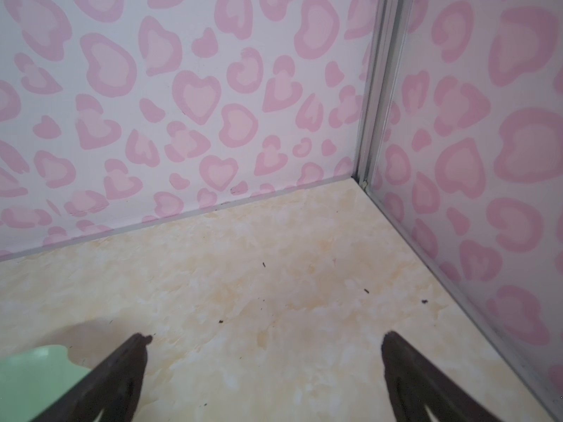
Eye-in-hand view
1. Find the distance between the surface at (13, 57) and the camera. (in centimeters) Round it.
28 cm
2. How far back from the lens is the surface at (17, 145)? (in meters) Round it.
0.33 m
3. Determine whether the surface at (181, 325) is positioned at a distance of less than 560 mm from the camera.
yes
